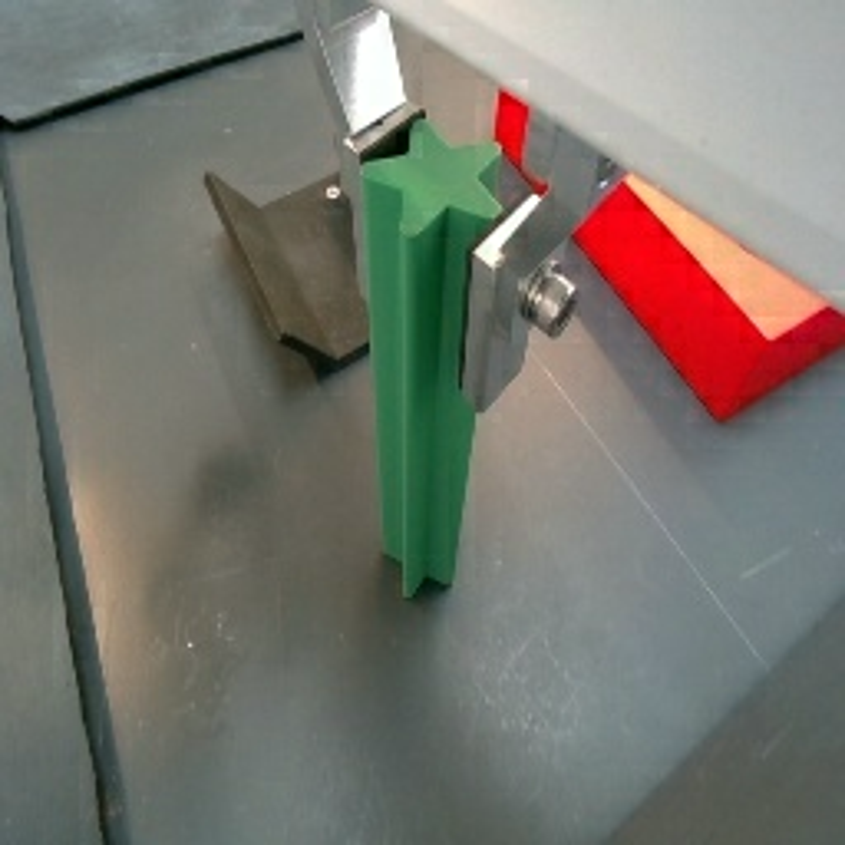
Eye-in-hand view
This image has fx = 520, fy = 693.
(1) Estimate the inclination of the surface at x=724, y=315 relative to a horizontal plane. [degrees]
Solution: Approx. 89°.
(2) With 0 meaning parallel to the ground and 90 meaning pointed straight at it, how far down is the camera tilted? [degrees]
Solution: Approx. 54°.
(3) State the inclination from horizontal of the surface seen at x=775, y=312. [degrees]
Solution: Approx. 2°.
